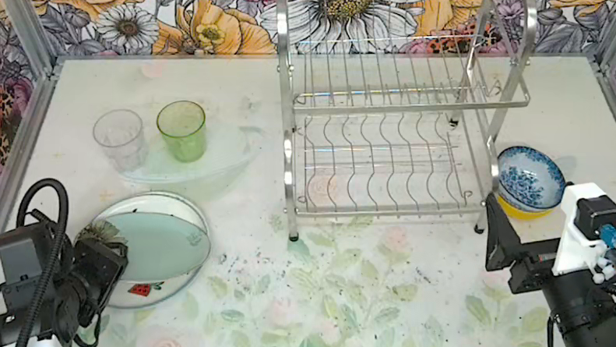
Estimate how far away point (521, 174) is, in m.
1.01
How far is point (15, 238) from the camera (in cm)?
63.8
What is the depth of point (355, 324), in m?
0.89
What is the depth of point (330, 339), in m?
0.87
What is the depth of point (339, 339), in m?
0.87
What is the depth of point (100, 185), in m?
1.04
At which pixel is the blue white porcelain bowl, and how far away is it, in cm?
(527, 178), 100.6 cm
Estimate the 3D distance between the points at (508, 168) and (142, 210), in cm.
62.1
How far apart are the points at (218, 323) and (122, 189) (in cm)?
31.1
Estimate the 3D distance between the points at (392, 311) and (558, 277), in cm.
36.9
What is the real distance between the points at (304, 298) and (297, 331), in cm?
5.2
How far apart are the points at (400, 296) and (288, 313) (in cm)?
17.5
